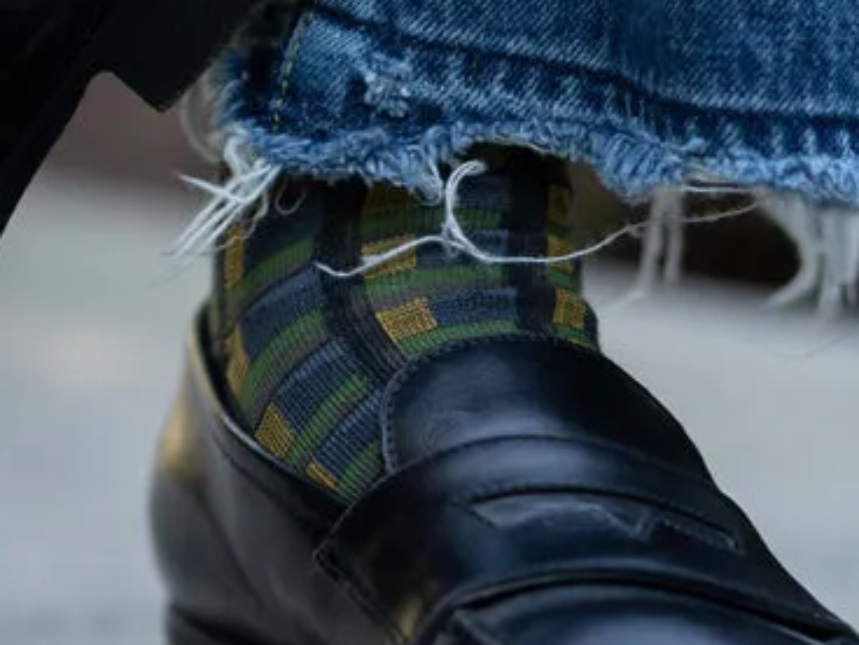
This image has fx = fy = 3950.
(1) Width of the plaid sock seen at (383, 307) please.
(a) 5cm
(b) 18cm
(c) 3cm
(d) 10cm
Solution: (d)
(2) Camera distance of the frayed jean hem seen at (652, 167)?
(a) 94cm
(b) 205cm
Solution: (a)
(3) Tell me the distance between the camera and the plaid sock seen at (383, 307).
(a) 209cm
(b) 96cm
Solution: (b)
